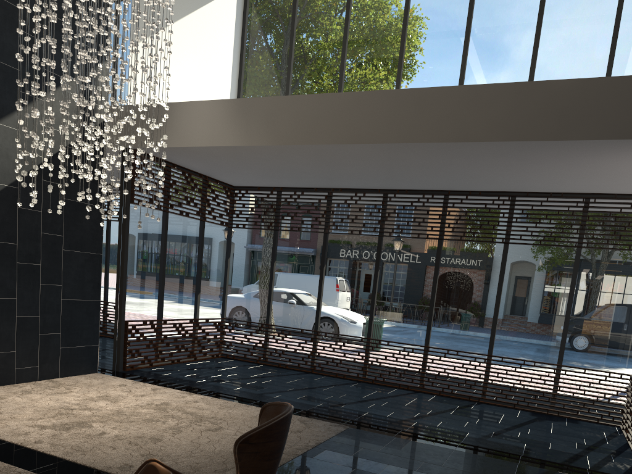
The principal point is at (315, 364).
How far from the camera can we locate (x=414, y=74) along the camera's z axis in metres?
7.28

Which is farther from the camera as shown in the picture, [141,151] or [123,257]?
[123,257]

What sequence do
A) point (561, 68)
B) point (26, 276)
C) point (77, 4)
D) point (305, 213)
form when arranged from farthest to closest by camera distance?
point (305, 213) > point (561, 68) > point (26, 276) > point (77, 4)

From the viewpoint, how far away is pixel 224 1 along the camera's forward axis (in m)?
7.82

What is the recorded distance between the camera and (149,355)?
735cm

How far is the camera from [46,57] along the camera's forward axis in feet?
17.9

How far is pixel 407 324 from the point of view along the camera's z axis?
766 centimetres

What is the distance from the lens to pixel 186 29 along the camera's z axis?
720cm

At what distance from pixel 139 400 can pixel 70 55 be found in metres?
3.26

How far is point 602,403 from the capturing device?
671 centimetres

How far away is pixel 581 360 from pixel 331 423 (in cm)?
356

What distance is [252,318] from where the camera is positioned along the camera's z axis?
8725mm

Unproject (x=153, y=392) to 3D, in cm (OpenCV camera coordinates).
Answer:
(-180, 31, 593)

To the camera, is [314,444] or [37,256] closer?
[314,444]

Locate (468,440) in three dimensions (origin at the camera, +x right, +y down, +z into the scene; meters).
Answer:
(1.51, 0.75, 5.29)

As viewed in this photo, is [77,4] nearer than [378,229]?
Yes

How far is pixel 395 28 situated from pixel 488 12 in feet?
4.02

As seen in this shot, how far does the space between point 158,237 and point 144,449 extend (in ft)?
13.5

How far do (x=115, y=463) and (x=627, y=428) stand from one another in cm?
539

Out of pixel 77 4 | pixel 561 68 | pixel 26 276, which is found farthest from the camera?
pixel 561 68

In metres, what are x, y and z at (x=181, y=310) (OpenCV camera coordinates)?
(-2.02, -0.81, 7.99)

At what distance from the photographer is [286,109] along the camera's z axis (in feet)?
18.4

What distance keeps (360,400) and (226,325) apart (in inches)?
126
